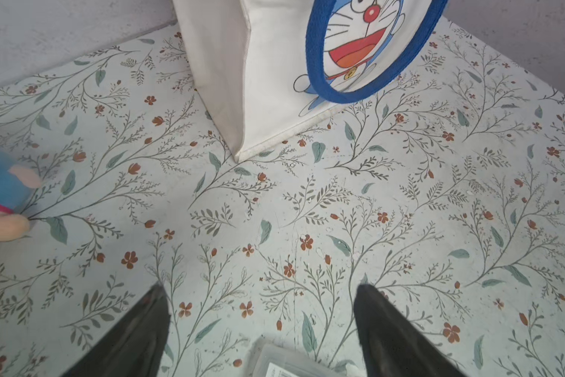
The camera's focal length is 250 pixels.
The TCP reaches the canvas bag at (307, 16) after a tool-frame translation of 3.1 centimeters right, 9.1 centimeters up and 16.4 centimeters forward.
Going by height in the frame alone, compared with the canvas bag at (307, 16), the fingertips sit lower.
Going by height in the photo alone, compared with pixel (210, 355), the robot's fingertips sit higher.
